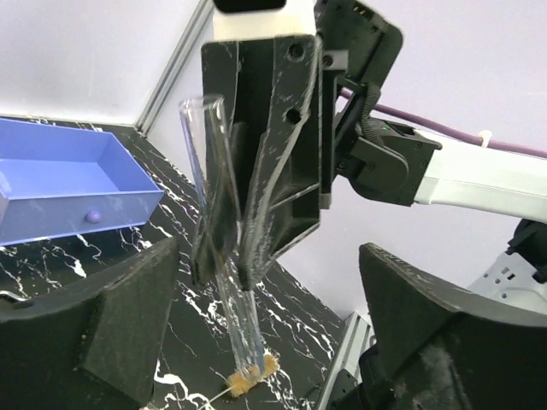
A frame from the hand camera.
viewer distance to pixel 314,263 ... 80cm
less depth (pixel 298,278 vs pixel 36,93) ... Pixel 36,93
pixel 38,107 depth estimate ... 65cm
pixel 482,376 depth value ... 6cm
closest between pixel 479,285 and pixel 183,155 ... Pixel 479,285
